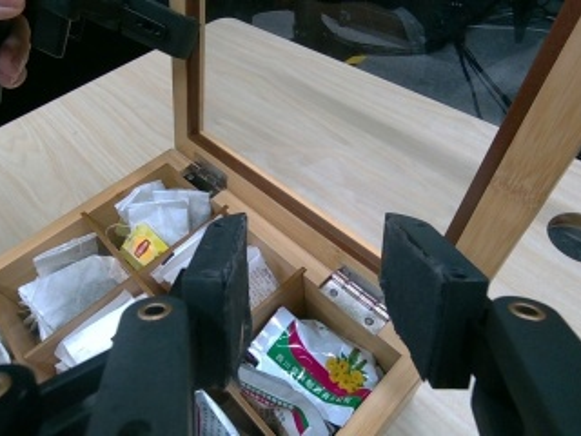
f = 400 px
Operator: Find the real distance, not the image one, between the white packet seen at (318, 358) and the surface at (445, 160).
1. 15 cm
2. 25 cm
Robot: 2
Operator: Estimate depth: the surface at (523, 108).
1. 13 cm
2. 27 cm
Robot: 1
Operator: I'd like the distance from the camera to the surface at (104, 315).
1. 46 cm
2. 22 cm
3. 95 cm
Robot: 2
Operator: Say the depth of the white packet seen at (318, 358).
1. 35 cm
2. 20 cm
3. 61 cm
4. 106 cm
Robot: 2
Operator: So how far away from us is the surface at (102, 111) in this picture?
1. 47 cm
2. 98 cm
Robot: 1
